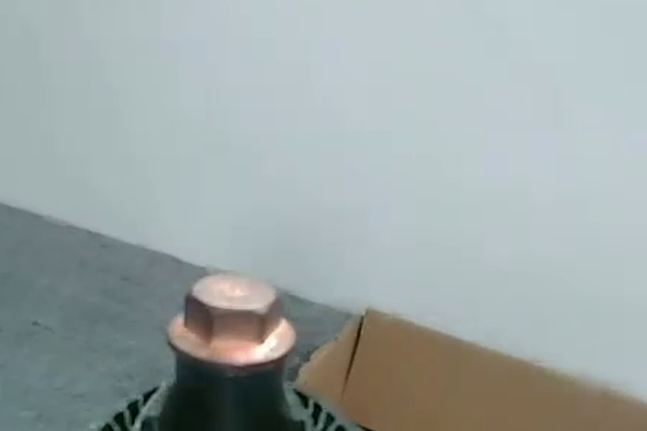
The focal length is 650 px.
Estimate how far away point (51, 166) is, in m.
0.425
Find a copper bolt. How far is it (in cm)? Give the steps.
Pixel: (231, 324)
Opposite edges: (184, 308), (295, 336)
Span in pixels = √((295 − 184)² + (336 − 308)²) = 114 px
Actual span ≈ 1.9 cm
Distance = focal length × actual span ÷ span in pixels = 650 × 1.9 ÷ 114 = 10.8 cm
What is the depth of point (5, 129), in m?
0.430
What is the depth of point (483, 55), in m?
0.274
